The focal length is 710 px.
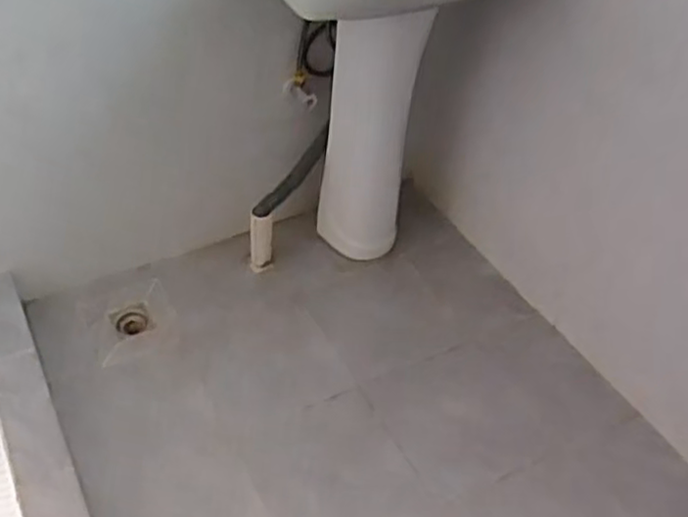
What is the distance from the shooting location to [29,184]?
59.39 inches

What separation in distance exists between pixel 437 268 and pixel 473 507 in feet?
2.307

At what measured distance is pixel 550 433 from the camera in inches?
62.01

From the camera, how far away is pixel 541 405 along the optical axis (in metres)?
1.633

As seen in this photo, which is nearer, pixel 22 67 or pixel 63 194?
pixel 22 67

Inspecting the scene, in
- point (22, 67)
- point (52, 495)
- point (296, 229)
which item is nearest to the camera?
point (52, 495)

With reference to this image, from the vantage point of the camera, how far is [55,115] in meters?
1.470

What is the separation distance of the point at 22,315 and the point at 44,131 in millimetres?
436

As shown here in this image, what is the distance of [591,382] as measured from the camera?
1672 mm

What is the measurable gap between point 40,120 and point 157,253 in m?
0.476

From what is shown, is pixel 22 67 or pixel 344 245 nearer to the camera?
pixel 22 67

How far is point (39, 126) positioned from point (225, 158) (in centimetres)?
46.9

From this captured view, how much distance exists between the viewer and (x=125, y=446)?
4.499 feet

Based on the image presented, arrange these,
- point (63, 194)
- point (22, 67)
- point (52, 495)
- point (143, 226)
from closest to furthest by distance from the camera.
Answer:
point (52, 495), point (22, 67), point (63, 194), point (143, 226)

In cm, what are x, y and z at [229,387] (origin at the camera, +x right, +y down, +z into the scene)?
(-26.2, 29.3, 157.5)

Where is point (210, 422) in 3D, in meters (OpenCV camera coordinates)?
(-0.288, 0.353, 1.482)

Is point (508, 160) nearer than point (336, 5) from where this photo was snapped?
No

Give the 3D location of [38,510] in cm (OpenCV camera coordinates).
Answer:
(-54.1, 44.7, 116.5)

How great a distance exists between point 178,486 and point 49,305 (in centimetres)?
61.2

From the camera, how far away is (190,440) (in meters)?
1.428

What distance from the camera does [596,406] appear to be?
1.628 metres

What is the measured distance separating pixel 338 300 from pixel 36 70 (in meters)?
0.883

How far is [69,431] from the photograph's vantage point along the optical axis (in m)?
1.339
